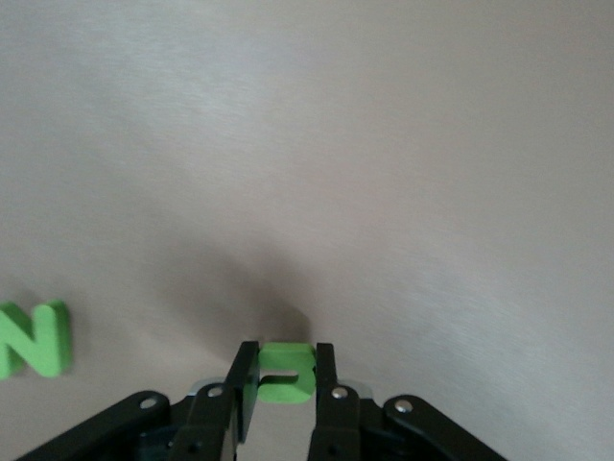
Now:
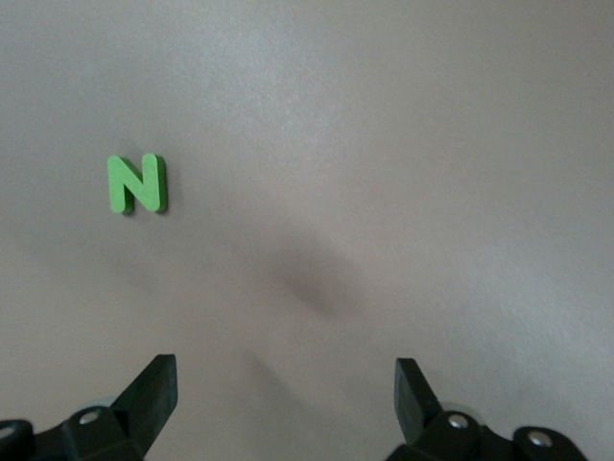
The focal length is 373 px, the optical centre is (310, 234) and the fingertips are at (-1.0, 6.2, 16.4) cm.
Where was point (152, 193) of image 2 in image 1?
[47, 354]
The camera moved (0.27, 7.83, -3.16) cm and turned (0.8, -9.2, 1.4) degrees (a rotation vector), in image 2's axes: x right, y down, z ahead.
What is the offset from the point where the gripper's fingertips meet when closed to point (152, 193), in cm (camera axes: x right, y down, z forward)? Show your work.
In image 1: (47, 354)
Lens distortion: small
Without the rotation = (47, 354) rotated by (-0.8, 9.2, -1.4) degrees = (130, 354)
Parallax in y = 354 - 193 = 161 px
Pixels from centre = 354 - 234 = 120 px
Depth = (focal length * move down - pixels from centre * move ahead) / parallax = (373 * 7.83 - 120 * (-3.16)) / 161 = (2920.59 - (-379.2)) / 161 = 3299.79 / 161 = 20.5 cm
Right of the camera = (x - centre x) * depth / focal length = (152 - 310) * 20.5 / 373 = -8.7 cm
Down from the camera = (y - centre y) * depth / focal length = (193 - 234) * 20.5 / 373 = -2.3 cm
From the fingertips = (right, down, depth) - fingertips = (-8.7, -2.3, 20.5) - (-1.0, 6.2, 16.4) = (-7.7, -8.5, 4.1) cm
Would closing now pinch that exact spot? no
